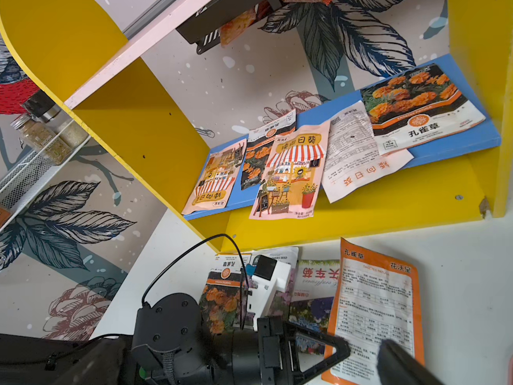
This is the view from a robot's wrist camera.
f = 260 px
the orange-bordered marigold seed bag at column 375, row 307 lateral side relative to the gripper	Right
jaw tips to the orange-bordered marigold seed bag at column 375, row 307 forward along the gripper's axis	8.1 in
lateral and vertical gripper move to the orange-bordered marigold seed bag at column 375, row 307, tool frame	7.1 in right, 7.8 in down
